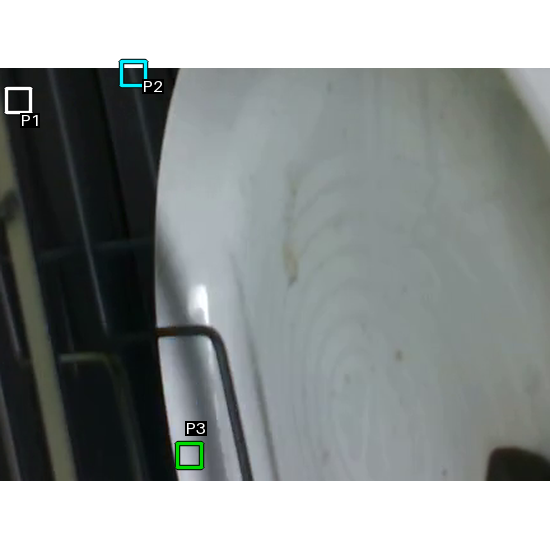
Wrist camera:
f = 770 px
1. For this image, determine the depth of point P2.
roughly 10.7 inches
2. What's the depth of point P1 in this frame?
roughly 9.9 inches
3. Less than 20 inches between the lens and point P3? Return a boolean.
true
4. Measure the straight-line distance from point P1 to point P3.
roughly 4.9 inches
